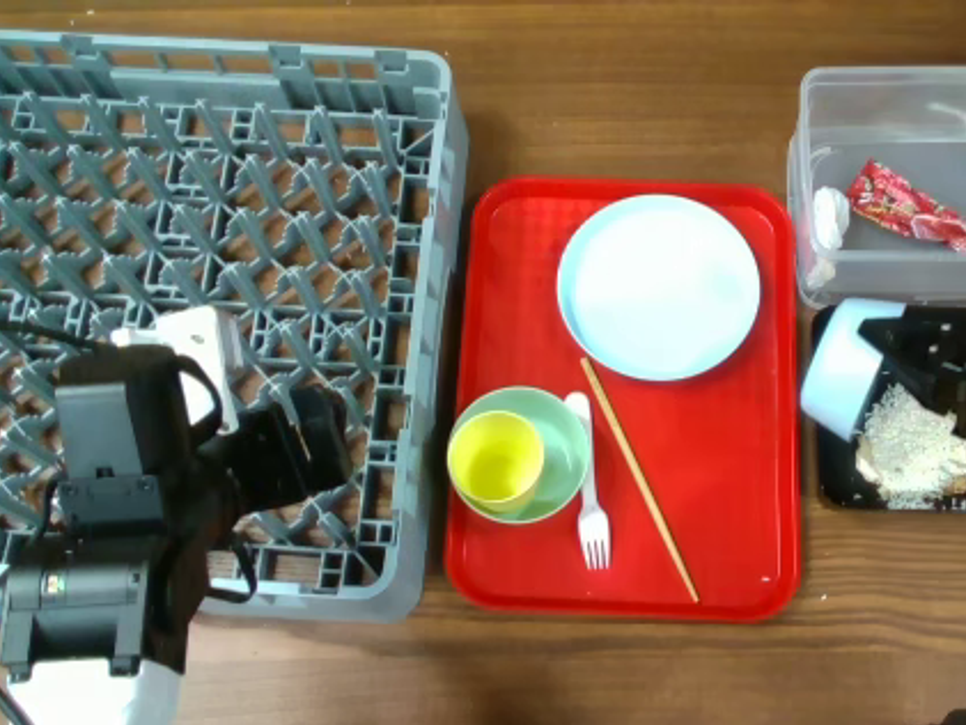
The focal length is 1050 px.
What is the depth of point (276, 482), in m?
0.65
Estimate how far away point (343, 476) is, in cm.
66.5
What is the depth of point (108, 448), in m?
0.51
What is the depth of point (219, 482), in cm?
59.7
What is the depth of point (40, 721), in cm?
45.4
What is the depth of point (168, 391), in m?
0.54
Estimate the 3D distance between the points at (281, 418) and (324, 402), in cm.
3.2
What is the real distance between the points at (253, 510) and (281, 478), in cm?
3.0
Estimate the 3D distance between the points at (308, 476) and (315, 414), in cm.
3.9
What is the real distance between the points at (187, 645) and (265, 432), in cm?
15.8
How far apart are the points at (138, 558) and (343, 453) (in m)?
0.19
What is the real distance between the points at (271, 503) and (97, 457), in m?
0.15
